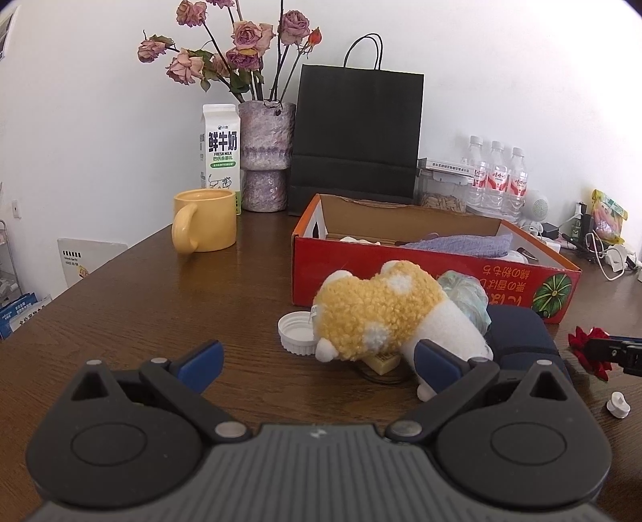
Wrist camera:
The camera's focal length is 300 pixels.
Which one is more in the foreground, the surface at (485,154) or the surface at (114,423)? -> The surface at (114,423)
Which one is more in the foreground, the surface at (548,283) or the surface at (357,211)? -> The surface at (548,283)
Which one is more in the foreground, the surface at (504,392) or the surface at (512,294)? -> The surface at (504,392)
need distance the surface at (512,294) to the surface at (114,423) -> 0.327 meters
